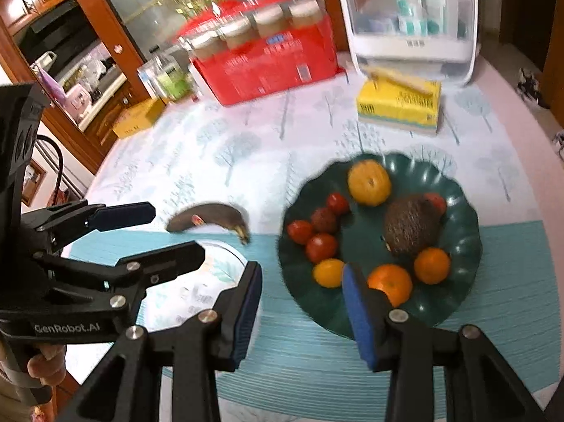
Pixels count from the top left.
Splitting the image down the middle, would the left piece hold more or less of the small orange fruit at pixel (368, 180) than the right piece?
less

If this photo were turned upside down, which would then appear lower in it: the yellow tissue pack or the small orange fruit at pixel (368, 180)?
the yellow tissue pack

